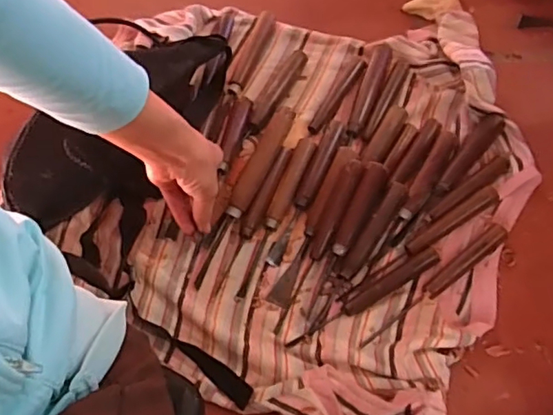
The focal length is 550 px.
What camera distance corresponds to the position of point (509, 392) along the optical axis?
50.8 centimetres

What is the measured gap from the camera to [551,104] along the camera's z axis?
656mm

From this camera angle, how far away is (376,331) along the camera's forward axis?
524 mm

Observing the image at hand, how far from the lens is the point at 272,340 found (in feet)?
1.71

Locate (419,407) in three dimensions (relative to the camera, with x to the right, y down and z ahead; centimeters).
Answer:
(12.4, 17.3, 47.7)

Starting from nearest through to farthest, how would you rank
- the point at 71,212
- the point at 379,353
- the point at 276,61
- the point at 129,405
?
the point at 129,405 < the point at 379,353 < the point at 71,212 < the point at 276,61

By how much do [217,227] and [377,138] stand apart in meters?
0.20

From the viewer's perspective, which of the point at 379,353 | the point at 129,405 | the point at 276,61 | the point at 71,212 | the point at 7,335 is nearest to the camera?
the point at 7,335

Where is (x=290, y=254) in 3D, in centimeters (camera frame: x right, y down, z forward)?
(1.4, 4.8, 55.8)

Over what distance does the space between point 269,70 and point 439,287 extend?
31.7 centimetres

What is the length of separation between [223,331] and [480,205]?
29.3cm

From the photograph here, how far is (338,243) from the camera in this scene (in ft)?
1.79

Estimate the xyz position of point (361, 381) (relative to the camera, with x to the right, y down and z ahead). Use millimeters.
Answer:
(77, 157, 499)

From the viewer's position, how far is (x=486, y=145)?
611 mm

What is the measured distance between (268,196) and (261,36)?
0.766 feet

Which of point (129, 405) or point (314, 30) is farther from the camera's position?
point (314, 30)

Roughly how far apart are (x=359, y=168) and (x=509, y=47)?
294mm

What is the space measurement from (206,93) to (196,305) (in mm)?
230

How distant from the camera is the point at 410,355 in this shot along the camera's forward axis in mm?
500

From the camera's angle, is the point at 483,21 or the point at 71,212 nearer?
the point at 71,212

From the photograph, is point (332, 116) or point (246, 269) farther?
point (332, 116)

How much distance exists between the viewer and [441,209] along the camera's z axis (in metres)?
0.57

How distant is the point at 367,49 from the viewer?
0.67m
